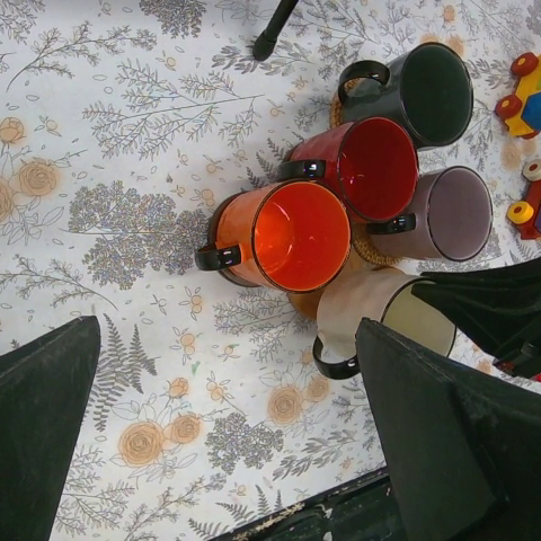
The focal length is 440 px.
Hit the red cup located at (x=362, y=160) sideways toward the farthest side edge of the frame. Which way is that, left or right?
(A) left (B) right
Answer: (A)
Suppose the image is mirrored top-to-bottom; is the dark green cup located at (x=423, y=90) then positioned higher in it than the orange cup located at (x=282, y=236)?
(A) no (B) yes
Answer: (A)
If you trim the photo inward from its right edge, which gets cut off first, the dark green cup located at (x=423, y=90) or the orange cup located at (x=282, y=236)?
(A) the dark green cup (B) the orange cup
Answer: (A)
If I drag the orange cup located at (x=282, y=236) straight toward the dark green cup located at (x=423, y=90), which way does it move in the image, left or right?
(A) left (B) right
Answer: (B)
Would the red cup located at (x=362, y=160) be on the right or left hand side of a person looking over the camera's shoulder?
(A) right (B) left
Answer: (A)
